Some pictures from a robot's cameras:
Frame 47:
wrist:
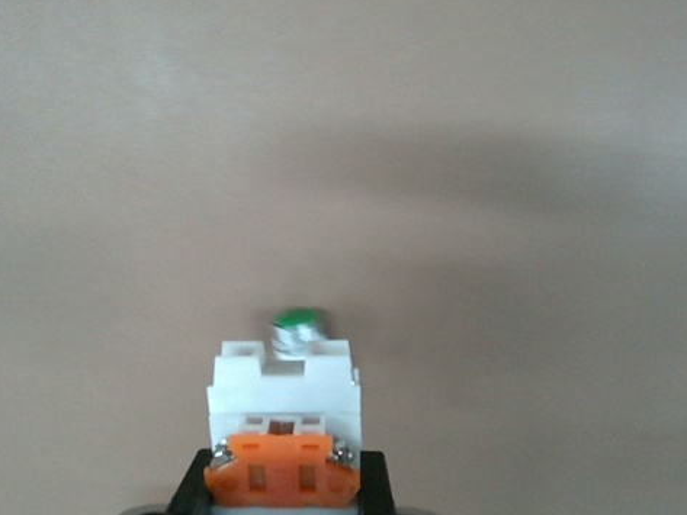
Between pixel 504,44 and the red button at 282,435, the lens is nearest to the red button at 282,435.
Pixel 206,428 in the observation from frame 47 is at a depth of 34.6 cm.
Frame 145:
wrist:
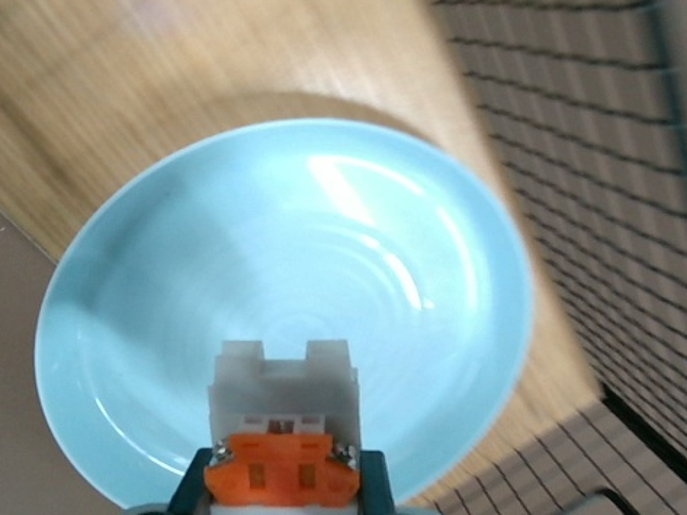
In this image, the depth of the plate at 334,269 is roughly 21.1 cm.
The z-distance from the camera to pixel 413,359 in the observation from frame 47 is 33.9 cm.
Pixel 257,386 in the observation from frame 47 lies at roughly 14.3 cm from the camera.
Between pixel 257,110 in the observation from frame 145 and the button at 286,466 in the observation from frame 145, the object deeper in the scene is pixel 257,110 in the observation from frame 145.
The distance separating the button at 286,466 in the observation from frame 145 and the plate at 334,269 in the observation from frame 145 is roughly 9.3 cm.
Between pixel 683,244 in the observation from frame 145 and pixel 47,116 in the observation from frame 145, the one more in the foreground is pixel 683,244 in the observation from frame 145.
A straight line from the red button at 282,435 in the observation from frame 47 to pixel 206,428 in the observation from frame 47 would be 23.4 cm long.
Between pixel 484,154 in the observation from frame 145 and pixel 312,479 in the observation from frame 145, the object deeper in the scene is pixel 484,154 in the observation from frame 145.
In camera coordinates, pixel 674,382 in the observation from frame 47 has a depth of 34.6 cm.
